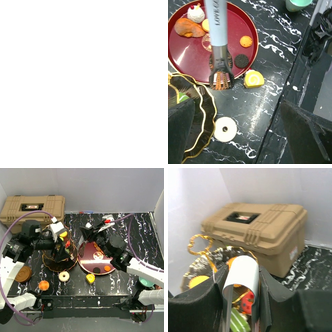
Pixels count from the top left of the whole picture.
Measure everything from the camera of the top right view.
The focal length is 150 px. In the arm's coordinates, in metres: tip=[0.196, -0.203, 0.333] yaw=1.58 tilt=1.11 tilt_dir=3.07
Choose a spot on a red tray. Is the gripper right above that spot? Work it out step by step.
Red tray: at (192, 58)
Where the gripper would land: (221, 112)
Offset right in the image ≈ -0.097 m
Offset up in the image ≈ 0.170 m
Image right, in the arm's axes = (cos(yaw), sin(yaw)) = (cos(1.58), sin(1.58)) = (-0.009, 1.000)
Image up, in the arm's axes = (-sin(yaw), cos(yaw)) = (-1.000, -0.009)
Move = offset right × image right + offset up × image up = -0.097 × (-0.009, 1.000) + 0.170 × (-1.000, -0.009) = (-0.169, -0.099) m
New position = tip + move = (0.196, -0.203) + (-0.169, -0.099) = (0.027, -0.302) m
Distance to move = √((-0.169)² + (-0.099)²) = 0.196 m
Lined up (within 0.02 m)? 0.196 ≥ 0.02, so no
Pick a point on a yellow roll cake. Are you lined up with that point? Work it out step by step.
Yellow roll cake: at (253, 78)
Where the gripper would land: (221, 112)
Offset right in the image ≈ 0.095 m
Offset up in the image ≈ 0.101 m
Image right, in the arm's axes = (cos(yaw), sin(yaw)) = (cos(1.58), sin(1.58)) = (-0.009, 1.000)
Image up, in the arm's axes = (-sin(yaw), cos(yaw)) = (-1.000, -0.009)
Move = offset right × image right + offset up × image up = 0.095 × (-0.009, 1.000) + 0.101 × (-1.000, -0.009) = (-0.102, 0.094) m
New position = tip + move = (0.196, -0.203) + (-0.102, 0.094) = (0.094, -0.109) m
Distance to move = √((-0.102)² + 0.094²) = 0.139 m
Lined up (within 0.02 m)? 0.139 ≥ 0.02, so no
